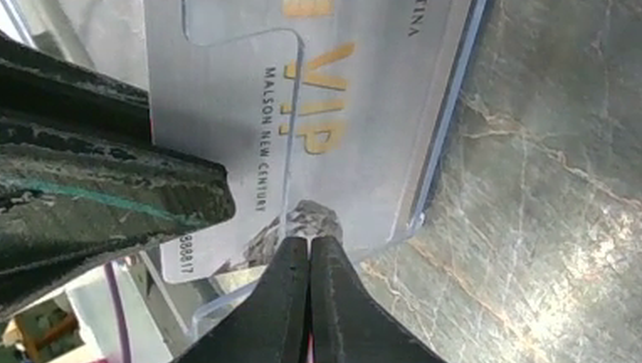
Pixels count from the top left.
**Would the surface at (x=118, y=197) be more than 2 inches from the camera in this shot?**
yes

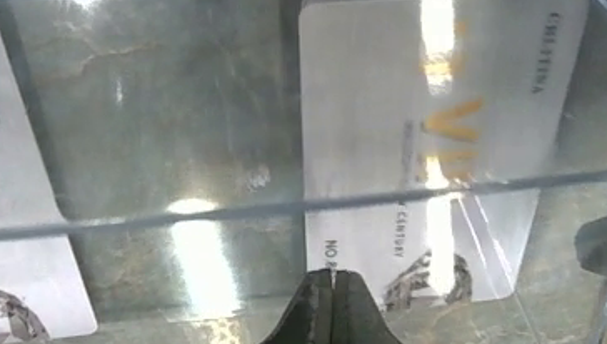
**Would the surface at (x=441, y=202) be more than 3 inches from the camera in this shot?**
yes

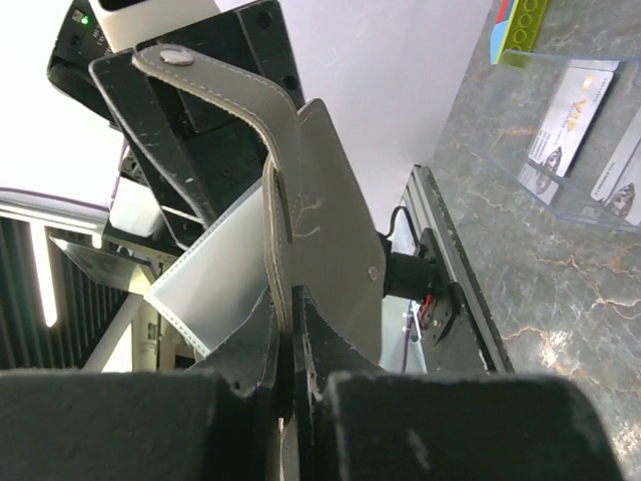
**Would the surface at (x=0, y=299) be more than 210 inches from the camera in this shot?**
no

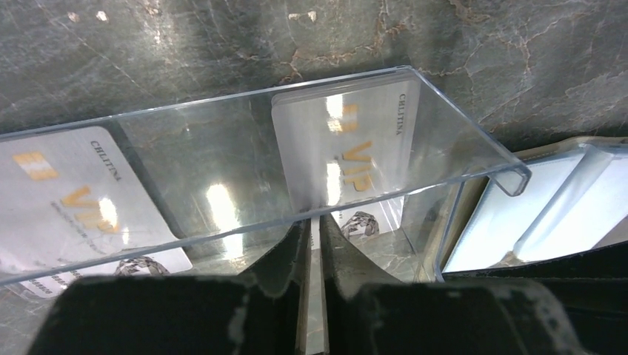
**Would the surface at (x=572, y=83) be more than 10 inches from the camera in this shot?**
no

